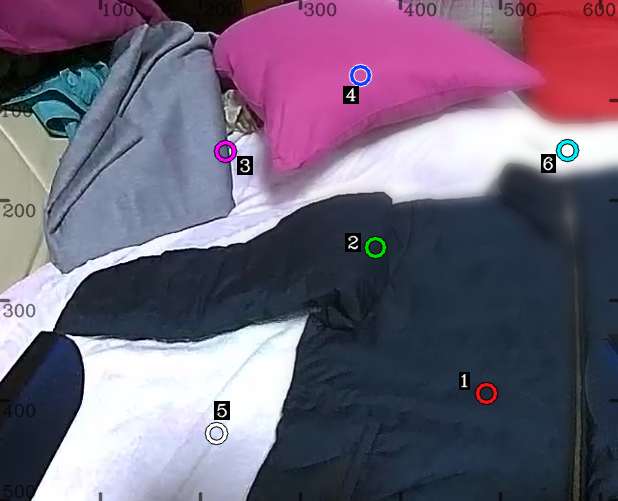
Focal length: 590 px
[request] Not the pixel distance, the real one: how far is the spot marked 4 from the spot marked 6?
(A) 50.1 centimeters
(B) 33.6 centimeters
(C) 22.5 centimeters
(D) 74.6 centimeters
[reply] (B)
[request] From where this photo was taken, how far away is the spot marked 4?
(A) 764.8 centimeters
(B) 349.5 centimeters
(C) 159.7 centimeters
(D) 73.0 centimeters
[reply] (D)
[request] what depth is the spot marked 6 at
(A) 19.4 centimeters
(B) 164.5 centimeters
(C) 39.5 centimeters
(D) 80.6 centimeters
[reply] (D)
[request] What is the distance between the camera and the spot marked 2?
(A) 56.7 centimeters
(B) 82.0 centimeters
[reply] (A)
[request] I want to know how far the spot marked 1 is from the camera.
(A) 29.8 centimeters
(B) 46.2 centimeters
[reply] (B)
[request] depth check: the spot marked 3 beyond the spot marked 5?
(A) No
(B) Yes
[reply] (B)
